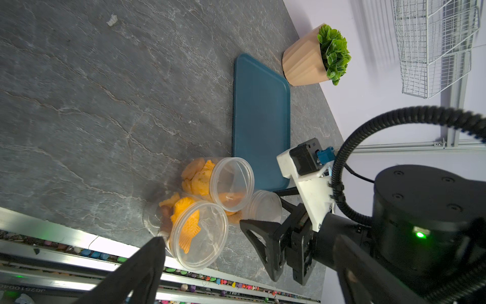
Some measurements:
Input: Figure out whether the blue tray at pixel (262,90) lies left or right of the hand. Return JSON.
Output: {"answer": "right"}
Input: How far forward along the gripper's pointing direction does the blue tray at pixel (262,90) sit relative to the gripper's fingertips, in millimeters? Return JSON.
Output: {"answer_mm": 392}
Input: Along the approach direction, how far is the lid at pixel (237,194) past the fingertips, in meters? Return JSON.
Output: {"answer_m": 0.106}
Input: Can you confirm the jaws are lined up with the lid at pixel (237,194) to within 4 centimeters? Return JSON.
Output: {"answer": false}
